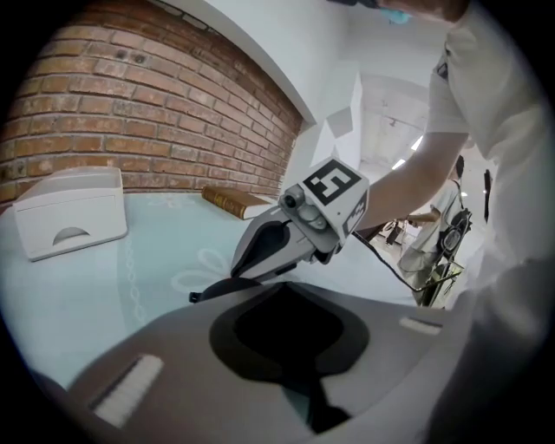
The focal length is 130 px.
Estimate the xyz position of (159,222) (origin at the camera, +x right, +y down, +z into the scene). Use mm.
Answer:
(-255, 4, 220)

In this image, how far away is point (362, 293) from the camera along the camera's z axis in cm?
21.6

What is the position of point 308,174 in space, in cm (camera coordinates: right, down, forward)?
(3.7, -5.9, 16.2)

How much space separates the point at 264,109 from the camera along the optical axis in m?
0.608

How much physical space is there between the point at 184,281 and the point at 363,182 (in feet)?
0.791

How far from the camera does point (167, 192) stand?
0.418 metres

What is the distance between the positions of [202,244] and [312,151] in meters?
0.985

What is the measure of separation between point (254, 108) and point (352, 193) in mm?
736

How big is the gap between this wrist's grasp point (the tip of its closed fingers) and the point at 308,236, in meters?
0.060

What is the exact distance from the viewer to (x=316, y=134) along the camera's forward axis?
2.871 ft

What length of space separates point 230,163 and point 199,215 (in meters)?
0.405

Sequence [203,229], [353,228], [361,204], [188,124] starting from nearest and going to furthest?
[361,204] → [353,228] → [203,229] → [188,124]

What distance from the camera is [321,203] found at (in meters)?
0.136

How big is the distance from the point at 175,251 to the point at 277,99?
3.020 ft

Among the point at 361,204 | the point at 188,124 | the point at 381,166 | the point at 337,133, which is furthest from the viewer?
the point at 381,166

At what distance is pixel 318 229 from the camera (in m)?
0.149

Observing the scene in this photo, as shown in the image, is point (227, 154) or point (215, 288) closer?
point (215, 288)

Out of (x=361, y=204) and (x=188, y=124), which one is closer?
(x=361, y=204)

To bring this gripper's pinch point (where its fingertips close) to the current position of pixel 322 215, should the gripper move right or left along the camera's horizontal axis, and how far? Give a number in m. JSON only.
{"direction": "right", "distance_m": 0.043}

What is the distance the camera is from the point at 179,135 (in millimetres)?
366

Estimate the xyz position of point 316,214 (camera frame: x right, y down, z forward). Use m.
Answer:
(0.043, -0.007, 0.151)

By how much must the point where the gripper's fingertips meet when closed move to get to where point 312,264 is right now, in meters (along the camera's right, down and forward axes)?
(0.063, 0.043, 0.159)

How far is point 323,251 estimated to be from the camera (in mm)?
138

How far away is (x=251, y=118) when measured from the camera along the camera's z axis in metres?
0.577

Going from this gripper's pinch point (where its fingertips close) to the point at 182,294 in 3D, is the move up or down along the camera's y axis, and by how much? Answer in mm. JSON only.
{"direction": "down", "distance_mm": 33}

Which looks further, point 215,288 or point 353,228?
point 353,228

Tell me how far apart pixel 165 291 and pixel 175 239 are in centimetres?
11.3
